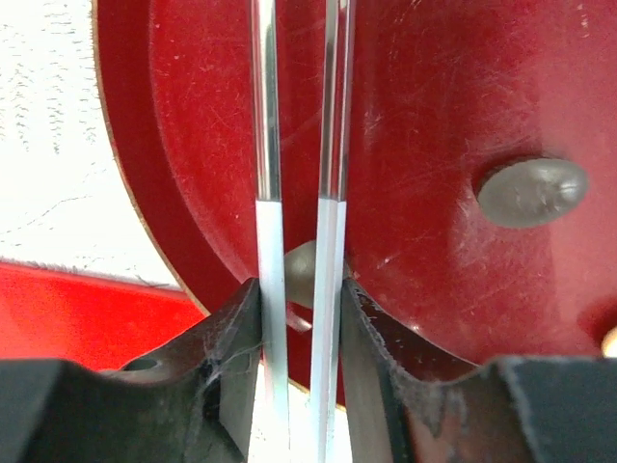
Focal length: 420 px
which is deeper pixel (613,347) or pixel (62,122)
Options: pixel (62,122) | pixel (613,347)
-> pixel (62,122)
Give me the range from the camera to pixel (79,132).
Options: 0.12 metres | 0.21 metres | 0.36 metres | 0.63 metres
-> 0.21 metres
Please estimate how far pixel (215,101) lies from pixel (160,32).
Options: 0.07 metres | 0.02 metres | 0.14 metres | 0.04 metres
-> 0.04 metres
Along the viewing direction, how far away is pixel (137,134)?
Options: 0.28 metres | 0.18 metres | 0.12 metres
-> 0.18 metres
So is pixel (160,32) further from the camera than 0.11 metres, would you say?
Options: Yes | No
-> Yes
